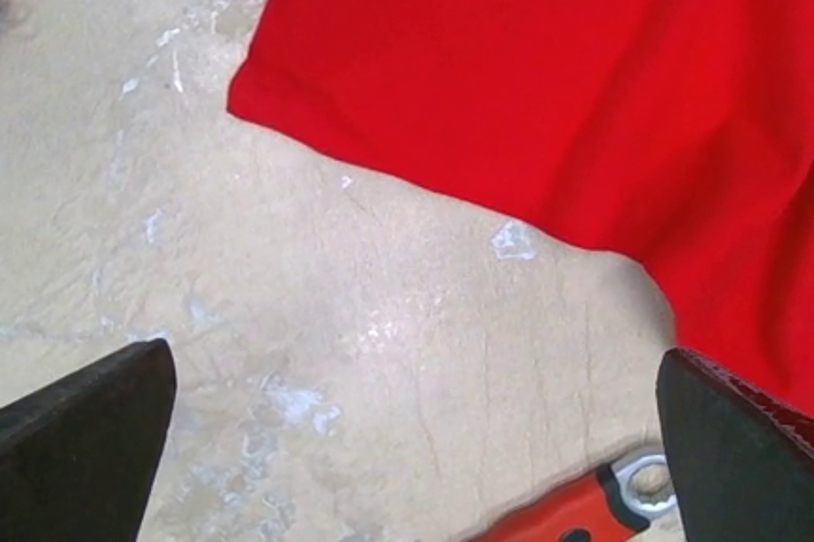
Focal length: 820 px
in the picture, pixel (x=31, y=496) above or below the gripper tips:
below
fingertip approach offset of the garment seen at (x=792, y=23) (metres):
0.16
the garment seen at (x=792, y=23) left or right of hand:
right
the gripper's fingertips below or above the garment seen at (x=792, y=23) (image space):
below
